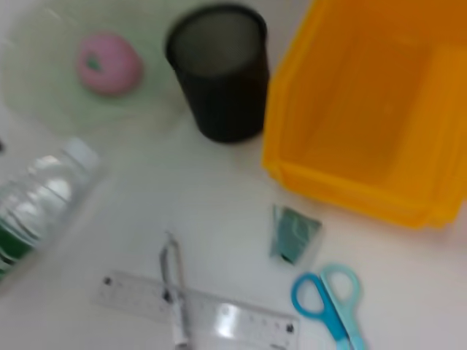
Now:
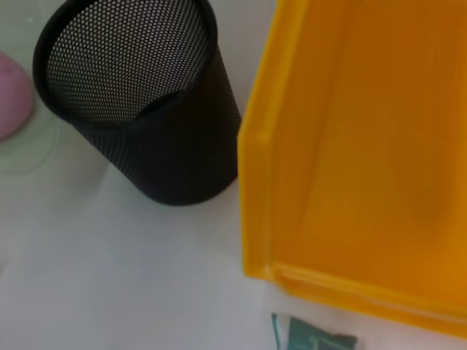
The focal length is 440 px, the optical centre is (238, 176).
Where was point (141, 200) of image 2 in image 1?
[201, 135]
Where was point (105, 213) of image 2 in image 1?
[178, 140]
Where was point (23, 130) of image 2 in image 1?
[131, 86]
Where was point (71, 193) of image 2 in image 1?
[158, 127]
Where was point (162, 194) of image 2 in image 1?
[216, 129]
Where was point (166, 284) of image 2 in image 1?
[212, 183]
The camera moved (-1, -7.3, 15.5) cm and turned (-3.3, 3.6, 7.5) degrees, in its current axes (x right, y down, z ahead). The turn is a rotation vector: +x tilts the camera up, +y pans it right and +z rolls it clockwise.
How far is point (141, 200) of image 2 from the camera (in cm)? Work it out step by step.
Match in image 1: (201, 135)
Lens distortion: small
With the camera's turn undone = (201, 135) rotated by (3.3, -3.6, -7.5) degrees = (166, 116)
Parallax in y = 116 - 200 = -84 px
Pixels from centre = 116 - 176 = -60 px
Depth = (focal length * move down - pixels from centre * move ahead) / parallax = (440 * (-7.3) - (-60) * 15.5) / (-84) = (-3212 - (-930)) / (-84) = -2282 / (-84) = 27.2 cm
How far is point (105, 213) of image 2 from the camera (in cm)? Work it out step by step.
Match in image 1: (178, 140)
Lens distortion: small
With the camera's turn undone = (178, 140) rotated by (3.3, -3.6, -7.5) degrees = (143, 124)
Parallax in y = 124 - 213 = -89 px
Pixels from centre = 124 - 176 = -52 px
Depth = (focal length * move down - pixels from centre * move ahead) / parallax = (440 * (-7.3) - (-52) * 15.5) / (-89) = (-3212 - (-806)) / (-89) = -2406 / (-89) = 27.0 cm
